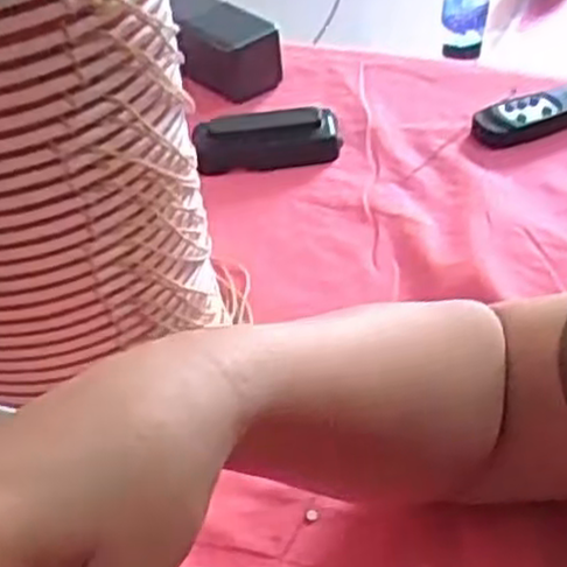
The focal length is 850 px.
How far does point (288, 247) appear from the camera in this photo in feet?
1.890

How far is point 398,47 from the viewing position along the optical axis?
2302mm

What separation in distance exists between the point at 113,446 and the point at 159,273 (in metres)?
0.193

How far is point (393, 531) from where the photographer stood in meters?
0.396

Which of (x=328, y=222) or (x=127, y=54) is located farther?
(x=328, y=222)

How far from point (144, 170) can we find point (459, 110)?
39.7 centimetres

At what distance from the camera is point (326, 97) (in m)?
0.739

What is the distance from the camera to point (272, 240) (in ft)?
1.908

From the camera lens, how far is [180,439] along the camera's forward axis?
220 mm

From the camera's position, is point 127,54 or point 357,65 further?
point 357,65

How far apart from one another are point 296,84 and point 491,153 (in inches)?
7.82

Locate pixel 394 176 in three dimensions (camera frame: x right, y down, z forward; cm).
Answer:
(7.9, -7.5, 64.0)

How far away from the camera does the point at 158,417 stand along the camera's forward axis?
0.721 feet

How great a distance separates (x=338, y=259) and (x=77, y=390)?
36.0 cm

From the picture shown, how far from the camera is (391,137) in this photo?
2.229 ft

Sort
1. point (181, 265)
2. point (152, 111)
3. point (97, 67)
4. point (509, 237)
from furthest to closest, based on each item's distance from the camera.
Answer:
1. point (509, 237)
2. point (181, 265)
3. point (152, 111)
4. point (97, 67)

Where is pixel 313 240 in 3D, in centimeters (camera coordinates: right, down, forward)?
(1.9, -2.7, 58.1)

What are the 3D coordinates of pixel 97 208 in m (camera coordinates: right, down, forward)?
(-0.077, -0.031, 0.353)

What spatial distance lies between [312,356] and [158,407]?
0.083 m

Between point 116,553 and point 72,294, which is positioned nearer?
point 116,553

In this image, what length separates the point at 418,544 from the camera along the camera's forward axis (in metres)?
0.390

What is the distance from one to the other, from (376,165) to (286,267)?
13.6 centimetres

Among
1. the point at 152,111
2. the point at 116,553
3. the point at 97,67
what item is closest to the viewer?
the point at 116,553
